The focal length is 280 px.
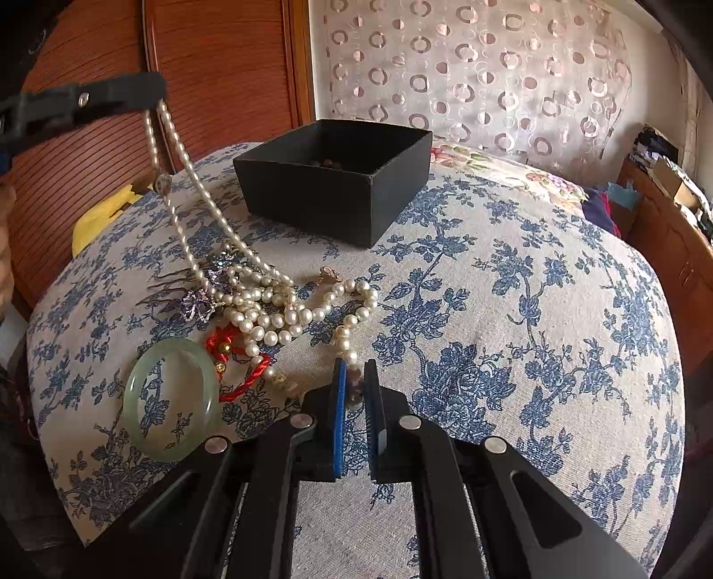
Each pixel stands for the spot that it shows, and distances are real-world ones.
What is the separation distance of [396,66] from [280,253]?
6.964ft

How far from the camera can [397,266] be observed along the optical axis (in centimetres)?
17.9

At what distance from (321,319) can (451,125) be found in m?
2.10

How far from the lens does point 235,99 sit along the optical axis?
2.677 feet

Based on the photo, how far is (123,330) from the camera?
15.3 centimetres

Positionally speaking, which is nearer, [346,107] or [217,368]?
[217,368]

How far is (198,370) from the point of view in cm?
13.4

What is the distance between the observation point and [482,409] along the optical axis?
11.5 cm

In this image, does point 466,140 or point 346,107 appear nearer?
point 466,140

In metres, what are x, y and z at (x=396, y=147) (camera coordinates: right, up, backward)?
(0.040, 0.148, -0.234)

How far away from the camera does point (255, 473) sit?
56mm

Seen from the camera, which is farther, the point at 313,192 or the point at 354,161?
the point at 354,161

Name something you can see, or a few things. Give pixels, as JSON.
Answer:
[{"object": "pearl necklace", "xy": [267, 311]}]

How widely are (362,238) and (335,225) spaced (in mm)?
22

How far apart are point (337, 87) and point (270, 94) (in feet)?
3.77

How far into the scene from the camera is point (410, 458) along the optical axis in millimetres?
70

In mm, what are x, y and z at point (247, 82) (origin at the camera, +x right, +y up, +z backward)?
(-451, 912, -811)

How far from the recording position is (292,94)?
3.474ft
